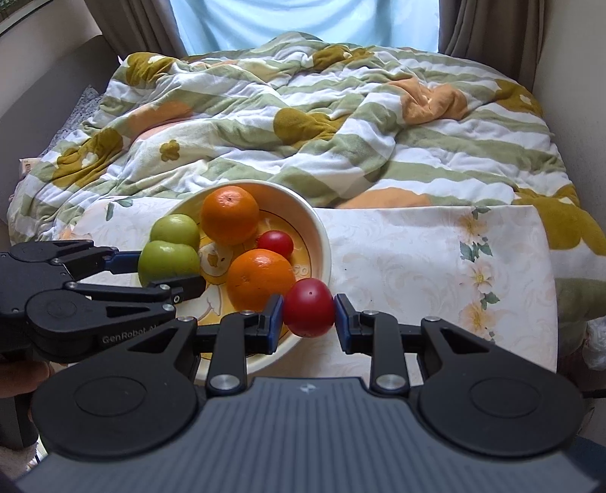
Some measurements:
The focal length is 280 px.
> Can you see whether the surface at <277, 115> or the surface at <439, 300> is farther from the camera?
the surface at <277, 115>
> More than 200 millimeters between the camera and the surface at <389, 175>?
yes
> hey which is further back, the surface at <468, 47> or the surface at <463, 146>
the surface at <468, 47>
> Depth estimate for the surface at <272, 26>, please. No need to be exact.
1115 millimeters
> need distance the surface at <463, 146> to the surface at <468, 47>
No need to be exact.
710 millimeters
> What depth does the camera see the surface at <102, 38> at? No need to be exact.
972 millimeters
